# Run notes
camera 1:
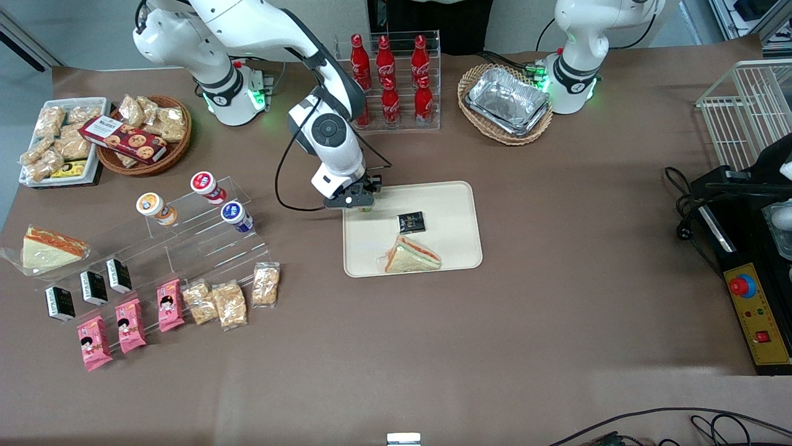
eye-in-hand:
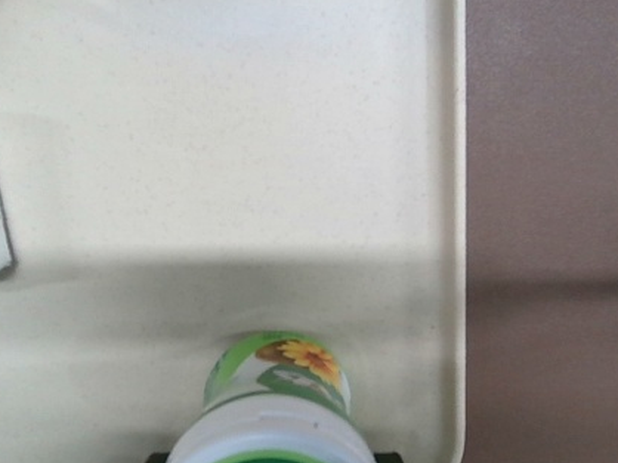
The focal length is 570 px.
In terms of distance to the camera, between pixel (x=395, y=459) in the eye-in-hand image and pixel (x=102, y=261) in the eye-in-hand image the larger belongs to pixel (x=102, y=261) in the eye-in-hand image.
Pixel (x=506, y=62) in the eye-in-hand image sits 0.185 metres from the camera.
